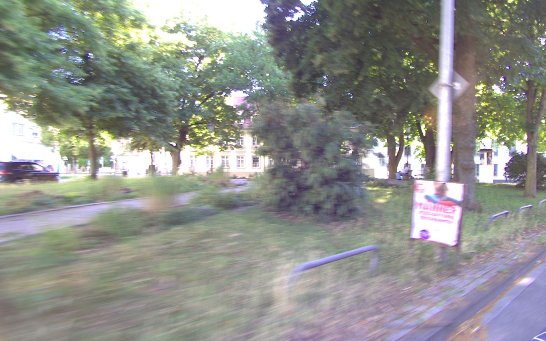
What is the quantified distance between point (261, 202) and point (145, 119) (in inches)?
555

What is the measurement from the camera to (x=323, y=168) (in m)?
6.61

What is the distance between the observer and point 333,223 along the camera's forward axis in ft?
21.9

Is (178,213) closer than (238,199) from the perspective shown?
Yes

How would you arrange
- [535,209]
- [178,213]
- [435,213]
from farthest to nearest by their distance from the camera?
1. [535,209]
2. [178,213]
3. [435,213]

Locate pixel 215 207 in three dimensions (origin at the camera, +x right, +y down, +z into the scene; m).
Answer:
(-1.15, 0.73, 6.68)

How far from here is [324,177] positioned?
21.9 ft

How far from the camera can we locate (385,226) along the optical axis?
685cm

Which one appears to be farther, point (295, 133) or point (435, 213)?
point (295, 133)

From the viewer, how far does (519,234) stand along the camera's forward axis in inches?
285

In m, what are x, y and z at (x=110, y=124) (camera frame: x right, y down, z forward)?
(-8.73, -2.38, 17.90)

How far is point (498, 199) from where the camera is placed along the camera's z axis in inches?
499

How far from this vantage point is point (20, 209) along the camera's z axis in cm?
691

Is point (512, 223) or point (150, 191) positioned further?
point (512, 223)

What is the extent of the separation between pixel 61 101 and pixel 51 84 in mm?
1044

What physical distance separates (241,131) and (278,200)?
1646 mm

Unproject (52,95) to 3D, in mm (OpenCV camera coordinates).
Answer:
(-8091, -2645, 12314)

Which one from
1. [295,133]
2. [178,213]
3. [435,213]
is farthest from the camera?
[295,133]

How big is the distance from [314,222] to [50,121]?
39.2 ft

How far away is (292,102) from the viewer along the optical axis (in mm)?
7194

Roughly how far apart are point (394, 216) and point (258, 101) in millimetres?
4074

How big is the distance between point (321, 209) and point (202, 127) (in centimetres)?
2808

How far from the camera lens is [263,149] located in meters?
7.61
